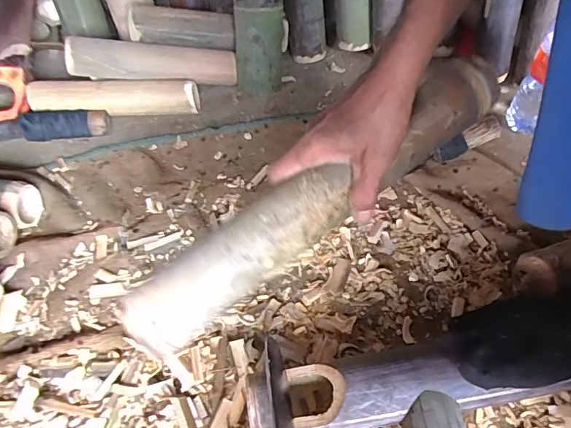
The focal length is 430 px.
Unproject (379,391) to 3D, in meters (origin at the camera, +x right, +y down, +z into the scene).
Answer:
(0.095, 0.177, 0.408)

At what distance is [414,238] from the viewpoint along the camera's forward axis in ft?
1.924

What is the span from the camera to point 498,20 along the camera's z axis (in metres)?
0.671

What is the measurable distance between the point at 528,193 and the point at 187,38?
616 mm

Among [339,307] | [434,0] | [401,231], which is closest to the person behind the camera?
[434,0]

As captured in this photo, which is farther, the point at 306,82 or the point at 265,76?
the point at 306,82

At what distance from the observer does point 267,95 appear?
29.66 inches

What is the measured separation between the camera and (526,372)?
37.4 cm

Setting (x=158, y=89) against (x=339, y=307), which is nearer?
(x=339, y=307)

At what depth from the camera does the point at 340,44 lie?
2.644ft

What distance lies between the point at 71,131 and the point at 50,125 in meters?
0.029

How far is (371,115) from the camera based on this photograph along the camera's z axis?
0.357 metres

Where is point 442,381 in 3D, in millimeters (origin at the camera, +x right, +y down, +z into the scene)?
(159, 168, 407)

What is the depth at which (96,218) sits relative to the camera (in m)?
0.637

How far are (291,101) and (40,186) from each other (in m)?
0.405

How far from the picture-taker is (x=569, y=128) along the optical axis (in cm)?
25.5

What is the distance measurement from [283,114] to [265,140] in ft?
0.236

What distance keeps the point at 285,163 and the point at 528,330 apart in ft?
0.940

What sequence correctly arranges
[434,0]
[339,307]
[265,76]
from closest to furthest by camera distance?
[434,0], [339,307], [265,76]

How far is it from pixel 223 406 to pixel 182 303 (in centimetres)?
17.5

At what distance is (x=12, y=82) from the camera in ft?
2.407

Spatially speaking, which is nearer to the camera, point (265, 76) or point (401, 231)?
point (401, 231)

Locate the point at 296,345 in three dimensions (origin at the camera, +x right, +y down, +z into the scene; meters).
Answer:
(0.015, 0.156, 0.499)
